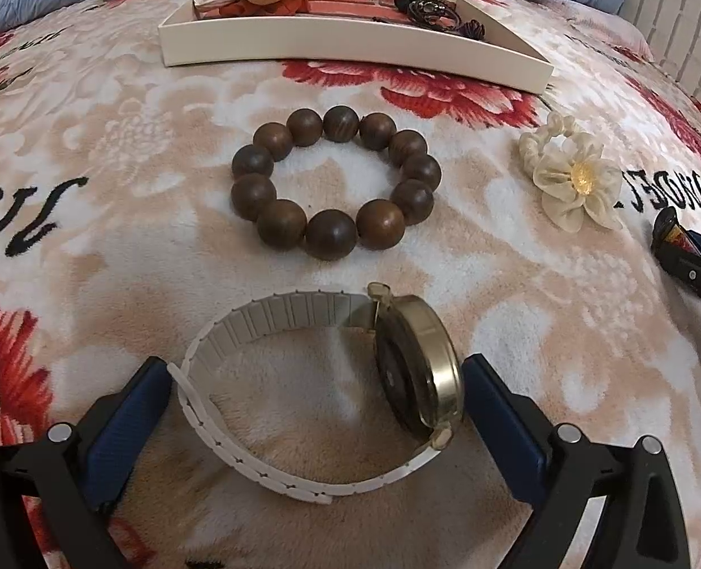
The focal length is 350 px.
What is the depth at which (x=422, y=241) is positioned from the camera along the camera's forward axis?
140 millimetres

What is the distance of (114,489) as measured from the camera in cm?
6.0

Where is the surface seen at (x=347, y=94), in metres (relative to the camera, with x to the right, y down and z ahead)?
(0.001, -0.120, 0.198)

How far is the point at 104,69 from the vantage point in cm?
19.7

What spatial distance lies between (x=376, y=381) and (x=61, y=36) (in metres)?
0.591

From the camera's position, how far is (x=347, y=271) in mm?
129

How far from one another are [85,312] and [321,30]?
0.736 feet

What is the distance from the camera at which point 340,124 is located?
0.535ft

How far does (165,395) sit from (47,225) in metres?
0.109

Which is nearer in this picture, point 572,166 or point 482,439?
point 482,439

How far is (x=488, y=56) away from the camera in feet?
0.723

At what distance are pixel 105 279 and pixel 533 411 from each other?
14.8cm

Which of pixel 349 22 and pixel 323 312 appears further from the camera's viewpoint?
pixel 349 22

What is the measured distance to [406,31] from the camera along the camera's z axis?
0.201 metres

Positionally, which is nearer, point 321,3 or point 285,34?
point 285,34

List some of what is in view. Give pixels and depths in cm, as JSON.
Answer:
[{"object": "watch", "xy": [336, 389], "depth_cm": 10.4}]

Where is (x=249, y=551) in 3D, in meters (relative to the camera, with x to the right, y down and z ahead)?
(-0.025, 0.075, 0.073)

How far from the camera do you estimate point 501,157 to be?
0.593 ft
